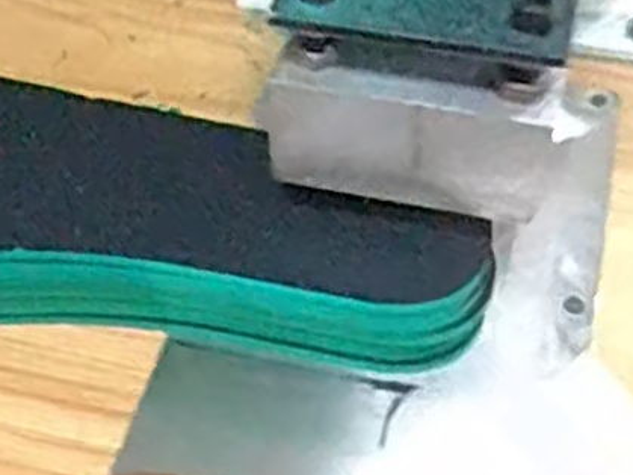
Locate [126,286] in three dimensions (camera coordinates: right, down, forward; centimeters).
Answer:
(-6.4, 1.6, 34.7)

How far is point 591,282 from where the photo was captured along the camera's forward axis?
1.261ft

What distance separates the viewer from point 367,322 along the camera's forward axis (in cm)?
34.2

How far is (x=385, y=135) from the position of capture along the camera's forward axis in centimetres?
30.1

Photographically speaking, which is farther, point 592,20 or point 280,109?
point 592,20

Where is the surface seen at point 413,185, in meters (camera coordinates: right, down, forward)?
(0.028, -0.015, 0.315)

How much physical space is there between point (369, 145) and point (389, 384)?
9.1 centimetres

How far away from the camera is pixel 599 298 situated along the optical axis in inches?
15.02

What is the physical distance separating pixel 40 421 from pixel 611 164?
240 mm

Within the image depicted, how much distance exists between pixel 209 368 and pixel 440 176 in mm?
112

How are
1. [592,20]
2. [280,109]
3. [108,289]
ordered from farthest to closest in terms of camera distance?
[592,20] > [108,289] > [280,109]

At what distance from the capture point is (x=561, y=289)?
379 mm

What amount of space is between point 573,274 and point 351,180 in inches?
4.24

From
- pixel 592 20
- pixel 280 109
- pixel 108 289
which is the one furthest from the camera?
pixel 592 20

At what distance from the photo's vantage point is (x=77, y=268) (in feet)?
1.130

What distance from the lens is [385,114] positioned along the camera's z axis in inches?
11.60

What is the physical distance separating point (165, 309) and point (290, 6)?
0.396ft

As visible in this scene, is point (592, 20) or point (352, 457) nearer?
point (352, 457)

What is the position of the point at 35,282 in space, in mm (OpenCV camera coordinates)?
(-97, 15, 356)

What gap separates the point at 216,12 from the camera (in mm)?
509

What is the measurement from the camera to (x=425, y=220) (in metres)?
0.335

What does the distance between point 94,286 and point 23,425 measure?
53mm
